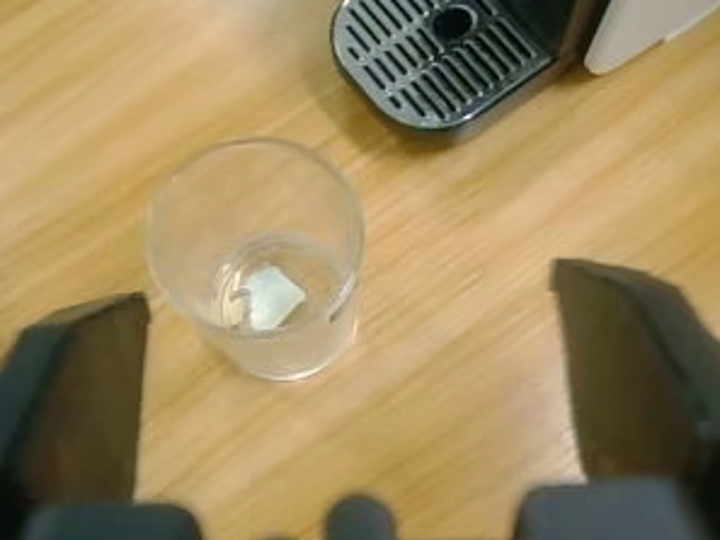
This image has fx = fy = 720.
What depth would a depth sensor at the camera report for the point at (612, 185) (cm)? 33.1
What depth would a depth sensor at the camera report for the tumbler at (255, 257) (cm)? 32.1
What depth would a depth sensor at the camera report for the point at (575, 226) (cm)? 32.4
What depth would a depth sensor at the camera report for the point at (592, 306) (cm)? 10.7
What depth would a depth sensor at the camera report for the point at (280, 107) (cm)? 34.7
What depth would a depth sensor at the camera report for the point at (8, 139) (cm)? 34.2
